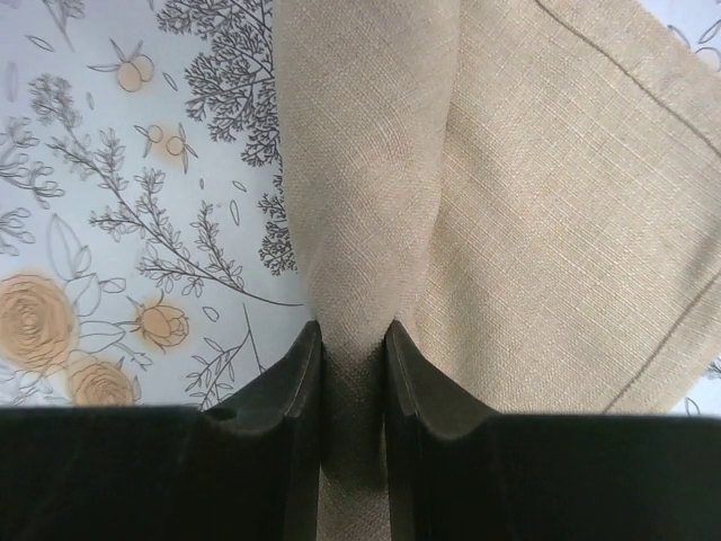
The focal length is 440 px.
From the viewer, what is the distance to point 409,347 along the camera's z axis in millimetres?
116

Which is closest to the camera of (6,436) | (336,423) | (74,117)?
(6,436)

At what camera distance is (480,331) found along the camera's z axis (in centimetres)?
15.6

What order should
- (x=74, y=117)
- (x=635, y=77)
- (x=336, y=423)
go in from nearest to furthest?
(x=336, y=423) → (x=635, y=77) → (x=74, y=117)

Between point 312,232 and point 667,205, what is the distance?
0.118m

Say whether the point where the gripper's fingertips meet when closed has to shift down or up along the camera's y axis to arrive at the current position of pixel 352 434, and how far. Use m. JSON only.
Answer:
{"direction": "down", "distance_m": 0.024}

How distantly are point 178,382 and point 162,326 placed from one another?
2.3 cm

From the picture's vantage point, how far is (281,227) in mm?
161

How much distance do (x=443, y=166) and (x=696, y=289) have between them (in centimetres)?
9.5

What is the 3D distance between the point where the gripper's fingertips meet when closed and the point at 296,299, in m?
0.028

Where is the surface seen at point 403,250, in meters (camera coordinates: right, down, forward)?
(0.013, -0.007, 0.130)

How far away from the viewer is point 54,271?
0.172m

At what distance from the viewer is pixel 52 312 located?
174 mm

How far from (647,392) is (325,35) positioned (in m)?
0.157

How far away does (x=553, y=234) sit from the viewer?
0.151 m

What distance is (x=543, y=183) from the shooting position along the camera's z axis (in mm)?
149

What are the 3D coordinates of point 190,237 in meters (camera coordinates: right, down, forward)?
(-0.063, -0.014, 0.165)

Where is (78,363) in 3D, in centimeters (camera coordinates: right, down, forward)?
(-11.3, 3.5, 17.5)

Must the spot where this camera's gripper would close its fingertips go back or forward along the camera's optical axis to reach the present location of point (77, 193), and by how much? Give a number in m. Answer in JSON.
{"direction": "forward", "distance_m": 0.019}

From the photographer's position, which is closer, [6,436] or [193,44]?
[6,436]

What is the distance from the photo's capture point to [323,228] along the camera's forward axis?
12.7 centimetres

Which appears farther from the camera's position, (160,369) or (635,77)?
(160,369)

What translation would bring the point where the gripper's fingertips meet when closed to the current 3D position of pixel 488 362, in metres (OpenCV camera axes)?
(0.047, 0.012, 0.008)

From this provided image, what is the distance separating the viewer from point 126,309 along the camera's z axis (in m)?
0.170

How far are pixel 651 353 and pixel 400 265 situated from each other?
9.6cm

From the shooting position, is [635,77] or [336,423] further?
[635,77]

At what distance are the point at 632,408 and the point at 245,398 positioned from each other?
0.138 m
